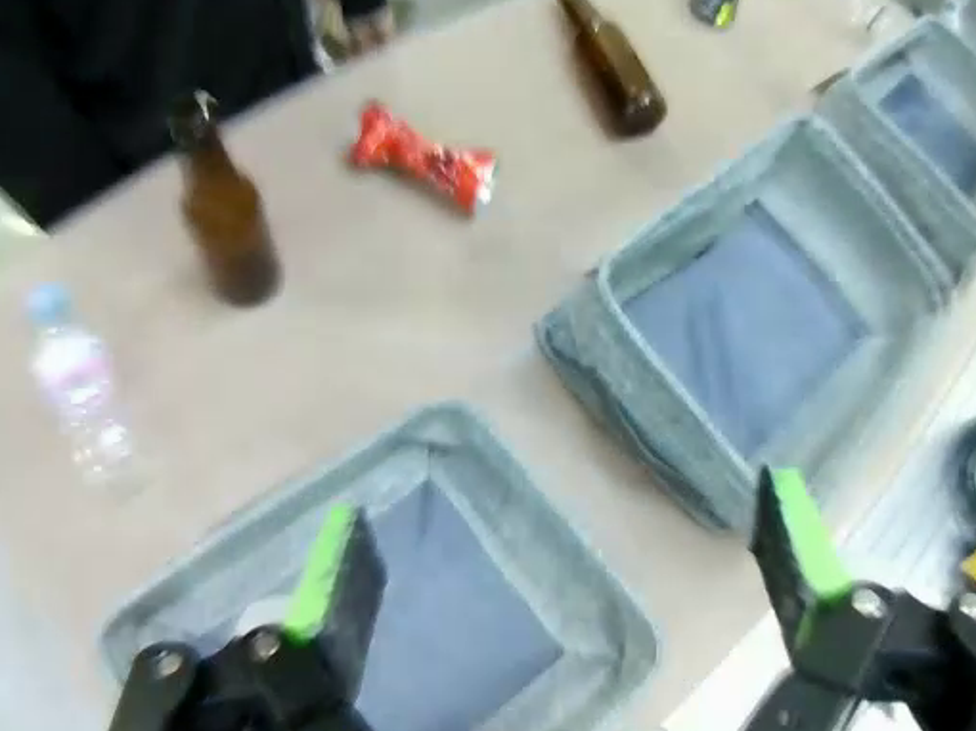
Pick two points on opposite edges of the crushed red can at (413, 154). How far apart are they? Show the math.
Physical size ≈ 11.6 cm
Opposite edges: (360, 131), (492, 188)
Size in pixels = sqrt((492 - 360)^2 + (188 - 131)^2) = 144 px
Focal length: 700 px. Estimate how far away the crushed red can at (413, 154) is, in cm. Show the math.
Distance from the camera = focal length * physical size / size in pixels = 700 * 11.6 / 144 = 56.4 cm
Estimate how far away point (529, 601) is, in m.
0.441
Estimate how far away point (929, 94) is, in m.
0.751
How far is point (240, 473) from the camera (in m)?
0.442
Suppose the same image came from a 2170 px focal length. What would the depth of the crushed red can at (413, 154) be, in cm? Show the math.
Distance from the camera = focal length * physical size / size in pixels = 2170 * 11.6 / 144 = 174.8 cm
